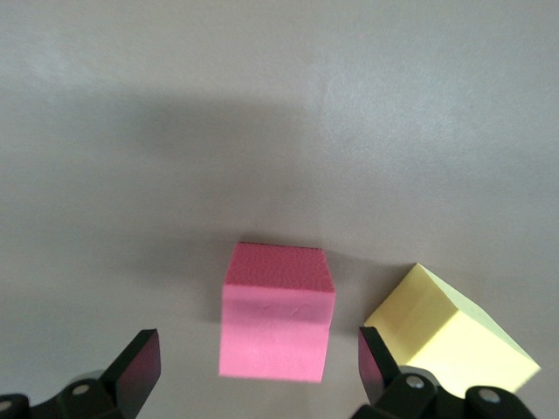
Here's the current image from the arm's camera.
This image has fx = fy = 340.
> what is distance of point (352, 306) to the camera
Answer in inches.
9.6 in
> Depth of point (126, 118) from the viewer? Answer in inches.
8.3 in
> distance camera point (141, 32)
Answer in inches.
7.7 in
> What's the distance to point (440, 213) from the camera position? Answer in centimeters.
22.1 cm
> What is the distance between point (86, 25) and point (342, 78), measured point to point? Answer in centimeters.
15.4 cm
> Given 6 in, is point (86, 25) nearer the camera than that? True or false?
false
